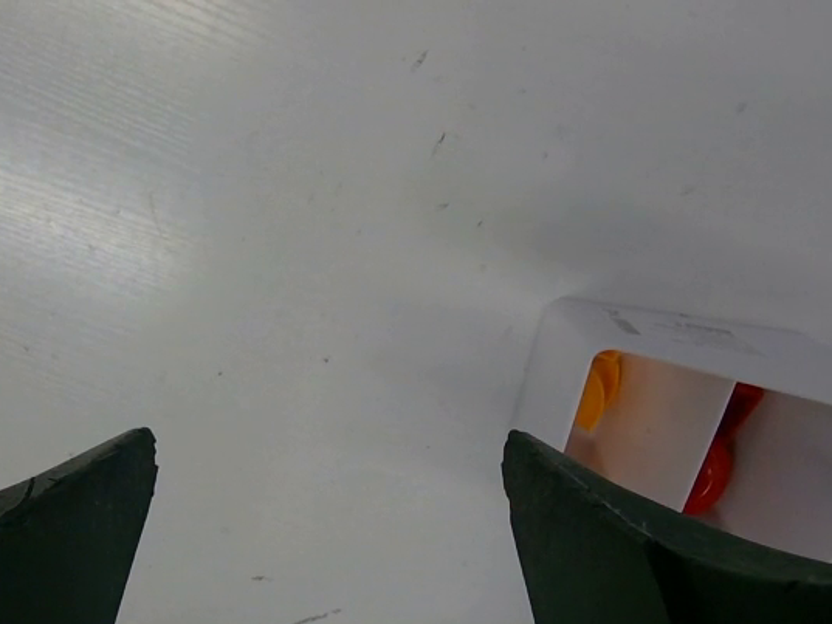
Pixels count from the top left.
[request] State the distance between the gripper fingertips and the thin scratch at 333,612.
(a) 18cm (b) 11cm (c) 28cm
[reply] c
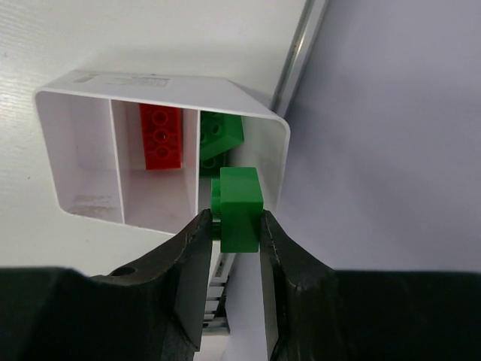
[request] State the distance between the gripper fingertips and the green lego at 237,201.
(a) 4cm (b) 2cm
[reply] b
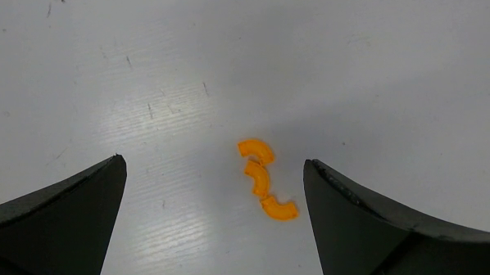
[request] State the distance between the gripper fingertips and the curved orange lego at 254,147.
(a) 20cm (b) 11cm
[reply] a
